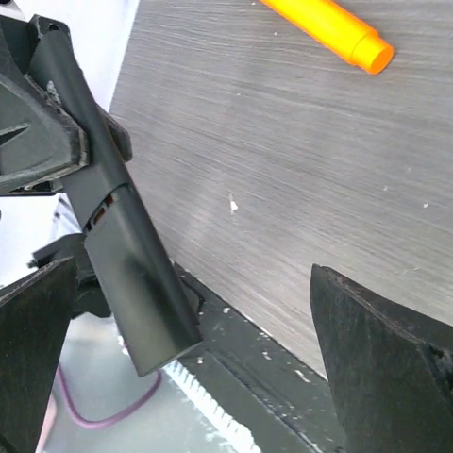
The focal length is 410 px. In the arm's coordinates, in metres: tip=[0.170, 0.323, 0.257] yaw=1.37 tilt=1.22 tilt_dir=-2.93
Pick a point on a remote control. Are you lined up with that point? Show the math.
Remote control: at (122, 265)
Spot straight below the gripper: (425, 283)
Offset right in the picture: about -0.024 m
Offset up in the picture: about 0.003 m
Picture right, in the arm's axes = (cos(yaw), sin(yaw)) = (cos(1.37), sin(1.37)) = (0.199, 0.980)
Picture up, in the arm's axes = (-sin(yaw), cos(yaw)) = (-0.980, 0.199)
Move = offset right * picture right + offset up * picture up = -0.024 * (0.199, 0.980) + 0.003 * (-0.980, 0.199) = (-0.008, -0.023) m
Goal = tip + move = (0.170, 0.323) + (-0.008, -0.023) = (0.162, 0.300) m
Length of the move = sqrt((-0.008)^2 + (-0.023)^2) = 0.024 m
Lined up (within 0.02 m)? 0.024 >= 0.02, so no
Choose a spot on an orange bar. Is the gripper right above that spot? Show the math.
Orange bar: at (327, 24)
Spot straight below the gripper: (425, 283)
Offset right in the picture: about -0.048 m
Offset up in the picture: about 0.223 m
Picture right, in the arm's axes = (cos(yaw), sin(yaw)) = (cos(1.37), sin(1.37)) = (0.199, 0.980)
Picture up, in the arm's axes = (-sin(yaw), cos(yaw)) = (-0.980, 0.199)
Move = offset right * picture right + offset up * picture up = -0.048 * (0.199, 0.980) + 0.223 * (-0.980, 0.199) = (-0.228, -0.003) m
Goal = tip + move = (0.170, 0.323) + (-0.228, -0.003) = (-0.058, 0.320) m
Length of the move = sqrt((-0.228)^2 + (-0.003)^2) = 0.228 m
Lined up (within 0.02 m)? 0.228 >= 0.02, so no
